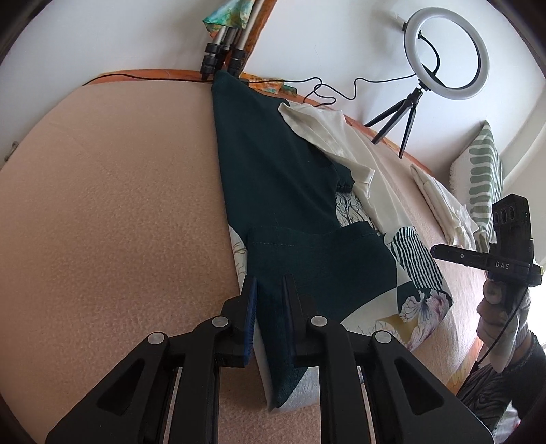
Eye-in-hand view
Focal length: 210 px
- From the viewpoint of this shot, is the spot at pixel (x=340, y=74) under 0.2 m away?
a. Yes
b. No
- b
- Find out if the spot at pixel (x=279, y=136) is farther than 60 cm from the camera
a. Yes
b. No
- b
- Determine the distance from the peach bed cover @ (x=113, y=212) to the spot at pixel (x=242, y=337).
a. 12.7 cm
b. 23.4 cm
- a
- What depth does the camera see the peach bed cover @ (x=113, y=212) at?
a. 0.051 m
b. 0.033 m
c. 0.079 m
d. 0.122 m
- d
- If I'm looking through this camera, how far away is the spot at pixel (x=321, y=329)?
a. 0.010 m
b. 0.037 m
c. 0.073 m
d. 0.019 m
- c
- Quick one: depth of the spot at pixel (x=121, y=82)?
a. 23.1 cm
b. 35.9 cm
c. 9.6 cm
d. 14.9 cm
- a
